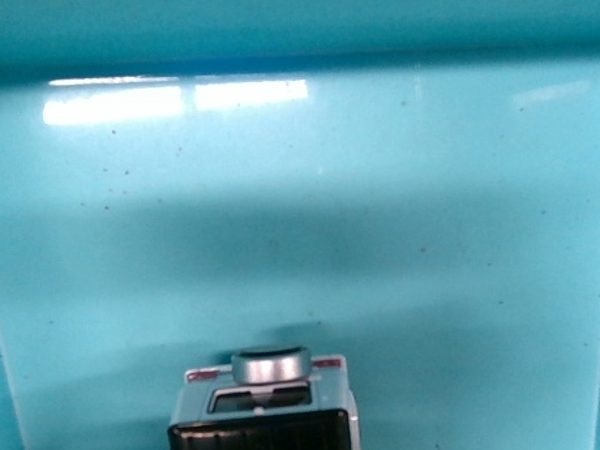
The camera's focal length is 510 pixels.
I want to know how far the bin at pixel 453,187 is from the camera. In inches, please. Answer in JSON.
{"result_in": 6.8}
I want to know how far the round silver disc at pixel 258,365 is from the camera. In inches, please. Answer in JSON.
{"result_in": 5.8}
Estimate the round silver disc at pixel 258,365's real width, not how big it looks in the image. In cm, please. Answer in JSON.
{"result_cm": 1.1}
